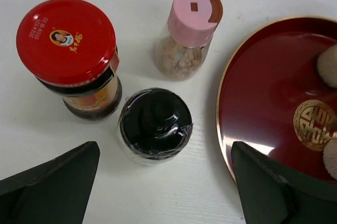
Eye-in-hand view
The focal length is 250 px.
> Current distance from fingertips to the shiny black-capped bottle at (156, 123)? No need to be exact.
1 inch.
